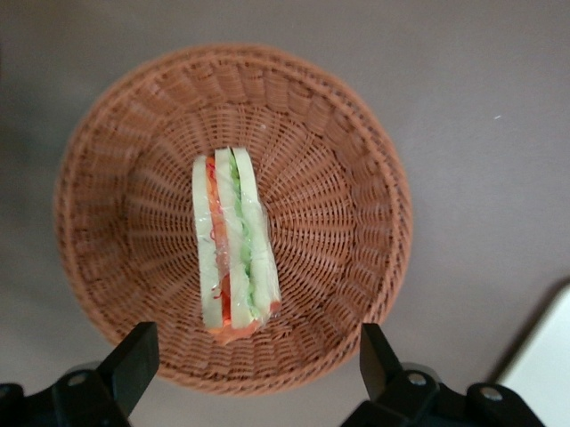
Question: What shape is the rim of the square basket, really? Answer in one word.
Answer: Round

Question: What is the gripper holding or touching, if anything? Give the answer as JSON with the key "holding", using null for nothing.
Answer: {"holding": null}

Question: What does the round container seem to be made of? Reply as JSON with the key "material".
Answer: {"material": "wicker"}

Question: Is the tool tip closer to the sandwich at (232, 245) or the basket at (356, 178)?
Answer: The sandwich.

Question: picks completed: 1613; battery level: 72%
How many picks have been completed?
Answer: 1613 picks have been completed.

